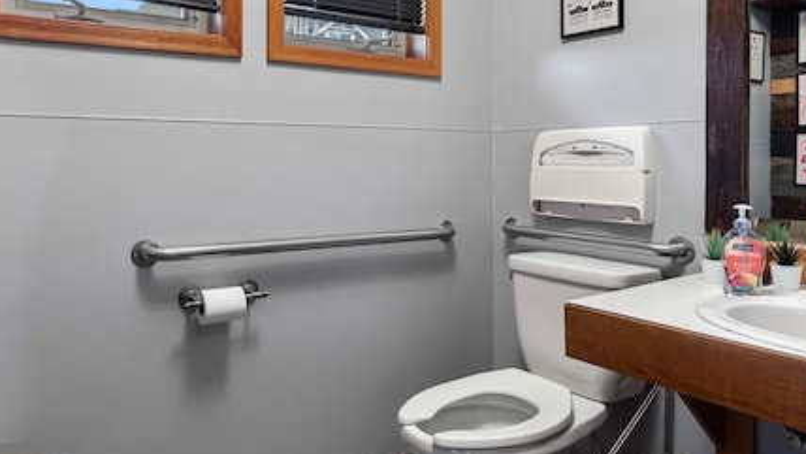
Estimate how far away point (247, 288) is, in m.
1.638
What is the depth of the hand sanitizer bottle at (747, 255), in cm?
135.8
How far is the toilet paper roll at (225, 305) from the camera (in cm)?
159.9
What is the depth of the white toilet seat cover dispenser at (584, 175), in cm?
181.3
